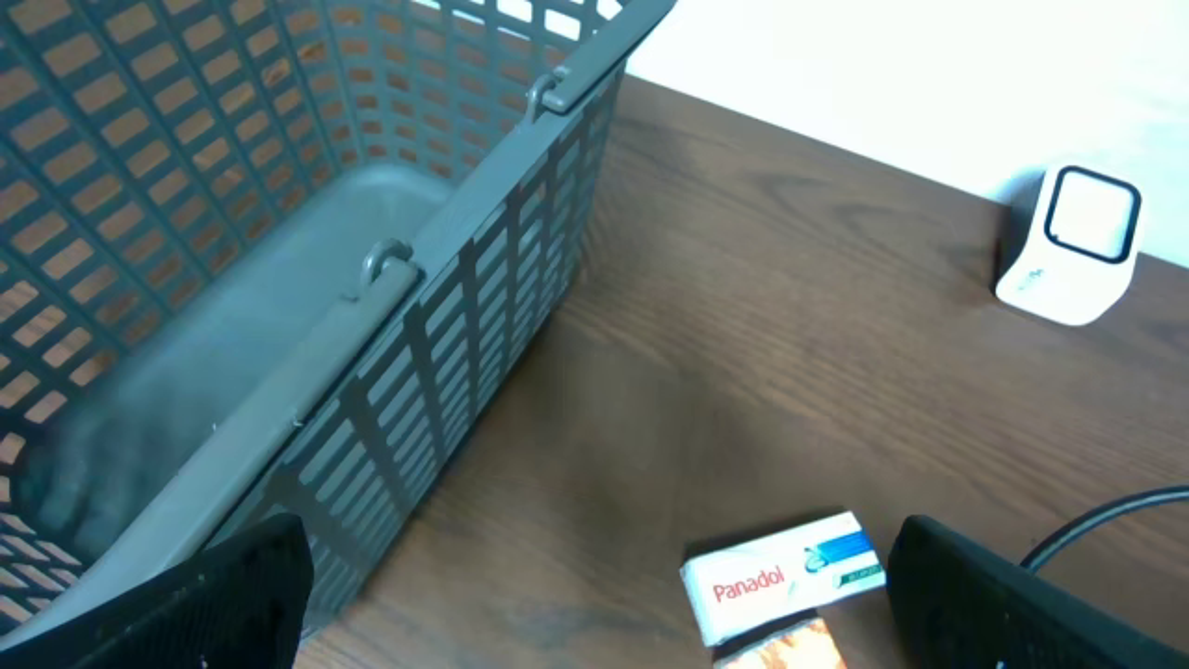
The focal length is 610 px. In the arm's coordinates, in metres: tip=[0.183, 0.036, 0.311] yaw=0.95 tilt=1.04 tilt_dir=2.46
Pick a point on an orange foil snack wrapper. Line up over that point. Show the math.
Orange foil snack wrapper: at (799, 640)
Spot straight below the gripper: below the picture
Offset right in the picture ≈ 0.158 m
Offset up in the picture ≈ 0.023 m
Picture right, in the arm's axes = (cos(yaw), sin(yaw)) = (cos(0.95), sin(0.95)) = (0.582, 0.813)
Picture up, in the arm's axes = (-sin(yaw), cos(yaw)) = (-0.813, 0.582)
Move = offset right × picture right + offset up × picture up = 0.158 × (0.582, 0.813) + 0.023 × (-0.813, 0.582) = (0.073, 0.142) m
New position = tip + move = (0.183, 0.036) + (0.073, 0.142) = (0.256, 0.178) m
Distance to move = √(0.073² + 0.142²) = 0.160 m
Already lined up (within 0.02 m)? 0.160 ≥ 0.02, so no
